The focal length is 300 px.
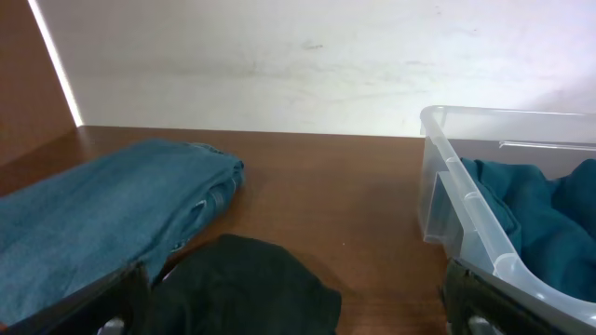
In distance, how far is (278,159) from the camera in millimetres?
535

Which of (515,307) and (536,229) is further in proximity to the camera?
(536,229)

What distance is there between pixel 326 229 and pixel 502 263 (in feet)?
0.76

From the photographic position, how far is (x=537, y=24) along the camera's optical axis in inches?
19.49

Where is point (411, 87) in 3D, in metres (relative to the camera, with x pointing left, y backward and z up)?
(-0.210, -0.566, 0.153)

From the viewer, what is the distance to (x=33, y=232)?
0.30 meters

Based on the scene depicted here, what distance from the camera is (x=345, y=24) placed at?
52.5cm

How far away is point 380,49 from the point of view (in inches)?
21.23

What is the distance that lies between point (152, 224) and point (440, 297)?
0.28m

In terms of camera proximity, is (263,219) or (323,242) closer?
(323,242)

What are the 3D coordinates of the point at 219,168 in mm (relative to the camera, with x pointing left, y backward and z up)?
(102, -387, -1)

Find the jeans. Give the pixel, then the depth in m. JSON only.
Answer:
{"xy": [102, 215], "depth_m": 0.303}

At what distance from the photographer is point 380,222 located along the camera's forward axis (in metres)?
0.38

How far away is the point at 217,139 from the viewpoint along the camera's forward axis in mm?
614

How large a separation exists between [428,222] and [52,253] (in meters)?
0.38

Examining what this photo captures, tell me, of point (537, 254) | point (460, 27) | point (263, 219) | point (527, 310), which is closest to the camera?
point (527, 310)

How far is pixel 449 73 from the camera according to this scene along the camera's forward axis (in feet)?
1.79

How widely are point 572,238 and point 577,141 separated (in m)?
0.18
